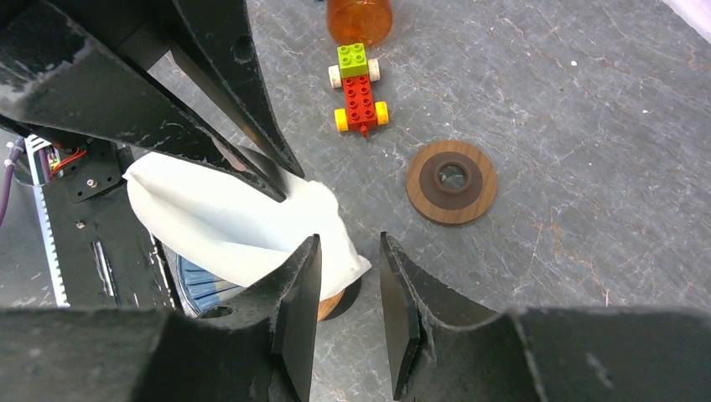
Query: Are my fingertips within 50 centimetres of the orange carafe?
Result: yes
